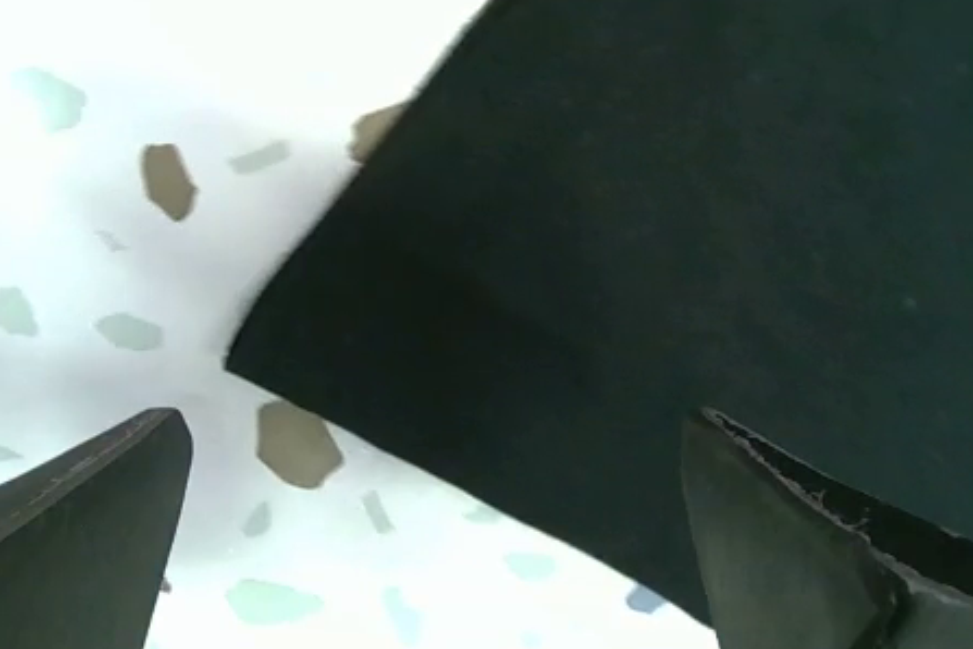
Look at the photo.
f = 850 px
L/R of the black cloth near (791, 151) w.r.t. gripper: right
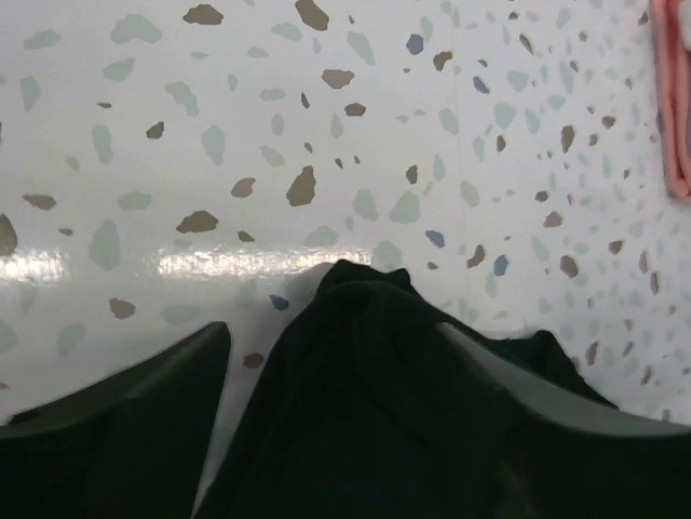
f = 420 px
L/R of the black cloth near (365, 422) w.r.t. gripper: right
